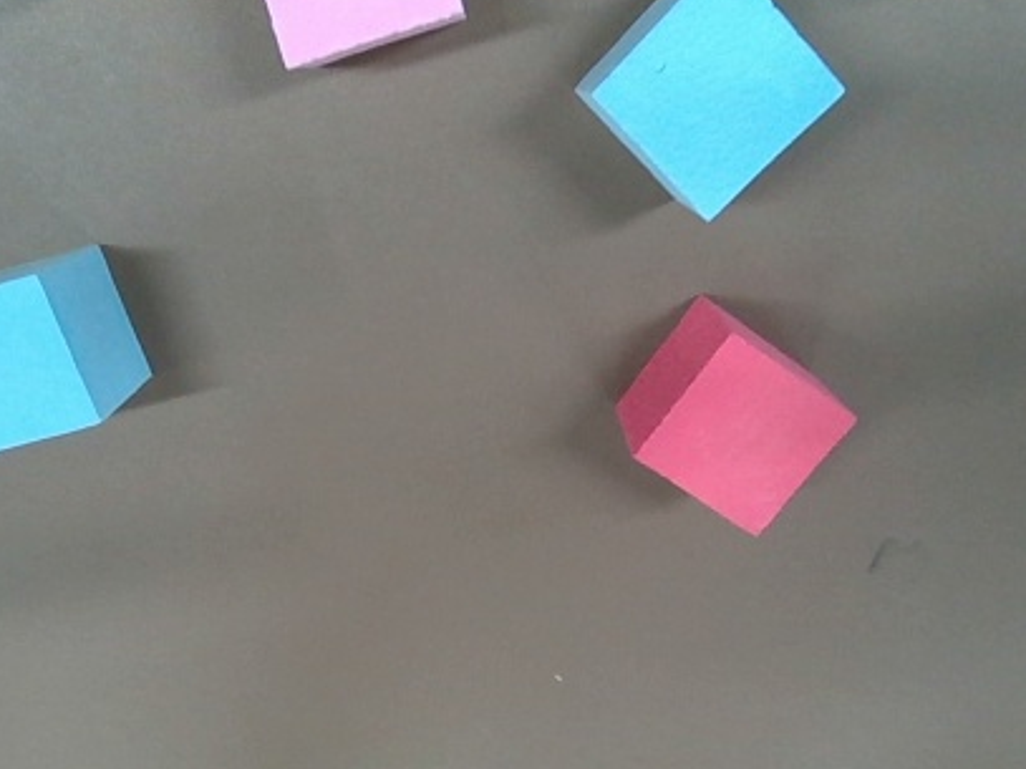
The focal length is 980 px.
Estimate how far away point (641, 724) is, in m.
0.50
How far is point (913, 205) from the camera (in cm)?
39.0
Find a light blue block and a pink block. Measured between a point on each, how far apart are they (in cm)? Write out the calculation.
Light blue block: at (712, 81), depth ~ 31.5 cm
Pink block: at (724, 417), depth ~ 36.4 cm
Difference in the image plane ~ 10.6 cm
Depth difference = 36.4 - 31.5 = 4.9 cm
Distance = sqrt(difference in the image plane**2 + depth difference**2) = sqrt(10.6**2 + 4.9**2) = 11.7 cm
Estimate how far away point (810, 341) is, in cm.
41.4
